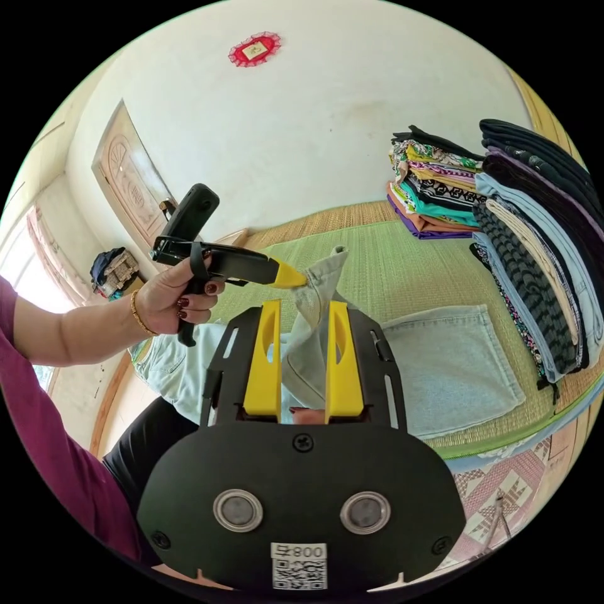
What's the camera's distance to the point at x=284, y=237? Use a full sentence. Relative to the camera, the point at x=284, y=237 sits at a depth of 86 cm.
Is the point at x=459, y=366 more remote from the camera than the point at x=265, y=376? Yes
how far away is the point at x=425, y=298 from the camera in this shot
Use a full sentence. The point at x=425, y=298 has a depth from the camera of 35 cm.
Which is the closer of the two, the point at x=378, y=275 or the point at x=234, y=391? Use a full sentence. Depth-wise, of the point at x=378, y=275 and the point at x=234, y=391, the nearer is the point at x=234, y=391.
